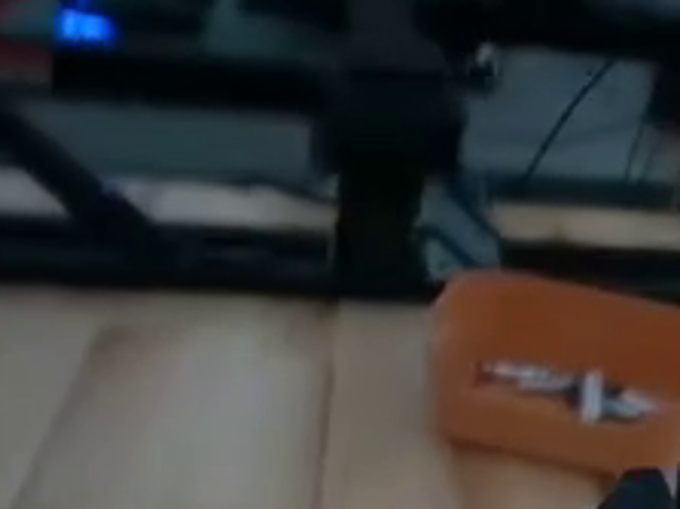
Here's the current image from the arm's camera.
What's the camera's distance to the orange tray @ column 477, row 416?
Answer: The camera is 50.8 centimeters from the orange tray @ column 477, row 416.
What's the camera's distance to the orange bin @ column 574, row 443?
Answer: The camera is 49.8 centimeters from the orange bin @ column 574, row 443.
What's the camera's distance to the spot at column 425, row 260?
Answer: The camera is 66.7 centimeters from the spot at column 425, row 260.
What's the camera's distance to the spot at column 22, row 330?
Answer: The camera is 61.8 centimeters from the spot at column 22, row 330.
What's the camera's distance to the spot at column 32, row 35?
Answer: The camera is 95.6 centimeters from the spot at column 32, row 35.
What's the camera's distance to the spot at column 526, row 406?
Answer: The camera is 49.6 centimeters from the spot at column 526, row 406.
